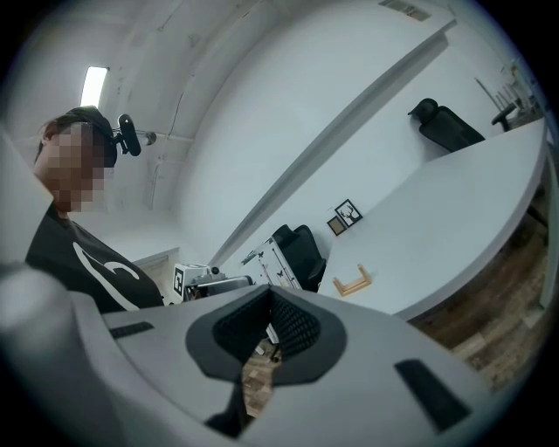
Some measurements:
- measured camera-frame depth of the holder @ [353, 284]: 35.2 cm
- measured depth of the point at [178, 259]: 227.7 cm
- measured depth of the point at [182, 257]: 214.6 cm
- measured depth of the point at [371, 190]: 92.2 cm
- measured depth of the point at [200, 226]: 192.6 cm
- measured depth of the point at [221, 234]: 169.6 cm
